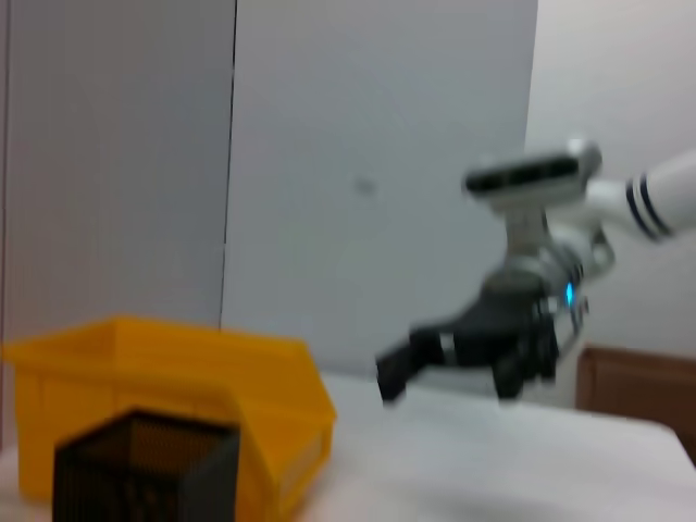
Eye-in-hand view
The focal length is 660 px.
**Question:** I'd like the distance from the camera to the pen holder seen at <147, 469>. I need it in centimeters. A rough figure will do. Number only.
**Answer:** 32

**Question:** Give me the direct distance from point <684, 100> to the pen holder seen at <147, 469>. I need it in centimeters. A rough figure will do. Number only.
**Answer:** 255

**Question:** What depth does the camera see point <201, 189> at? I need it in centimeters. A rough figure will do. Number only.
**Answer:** 86

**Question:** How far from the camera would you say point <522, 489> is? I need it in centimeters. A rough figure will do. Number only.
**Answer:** 58

